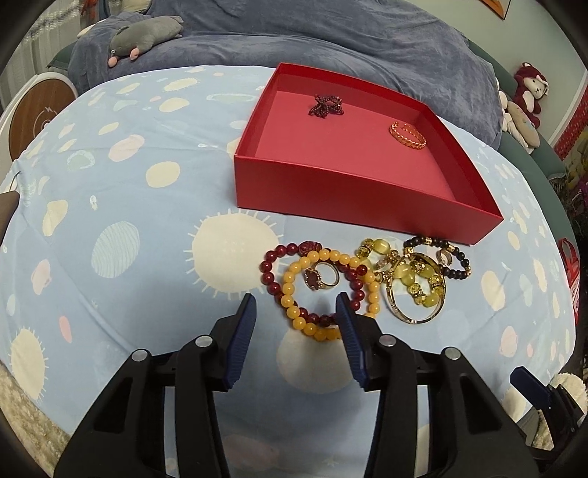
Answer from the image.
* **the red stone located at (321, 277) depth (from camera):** 135 mm
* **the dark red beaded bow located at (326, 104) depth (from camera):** 263 mm
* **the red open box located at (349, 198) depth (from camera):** 149 mm
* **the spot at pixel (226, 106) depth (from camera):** 246 mm
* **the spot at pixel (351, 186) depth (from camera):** 138 mm
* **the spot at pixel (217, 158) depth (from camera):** 190 mm
